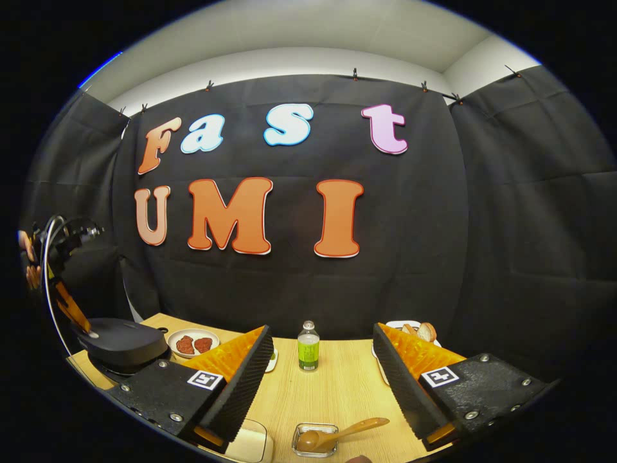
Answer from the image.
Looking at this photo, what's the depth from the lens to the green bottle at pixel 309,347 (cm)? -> 45.0 centimeters, roughly.
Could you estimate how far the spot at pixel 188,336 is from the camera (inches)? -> 22.2 inches from the camera.
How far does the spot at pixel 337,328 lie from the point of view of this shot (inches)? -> Looks like 27.4 inches.
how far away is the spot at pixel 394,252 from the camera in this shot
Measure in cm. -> It's 67.6 centimeters away.
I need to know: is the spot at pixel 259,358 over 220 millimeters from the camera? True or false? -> false
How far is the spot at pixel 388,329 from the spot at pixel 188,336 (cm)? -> Approximately 76.1 centimeters.
